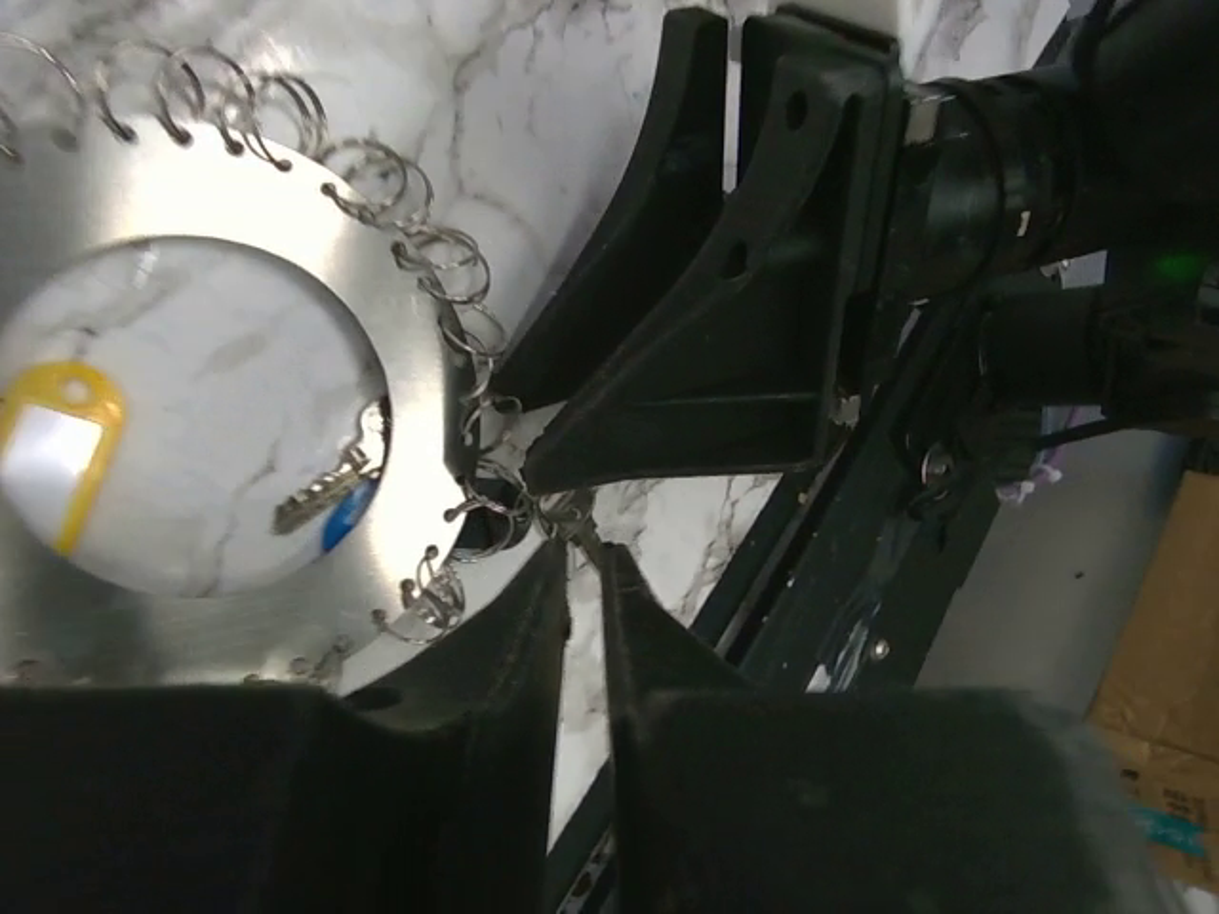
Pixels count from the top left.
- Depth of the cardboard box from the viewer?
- 500 millimeters
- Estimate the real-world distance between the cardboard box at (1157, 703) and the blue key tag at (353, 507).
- 549 millimeters
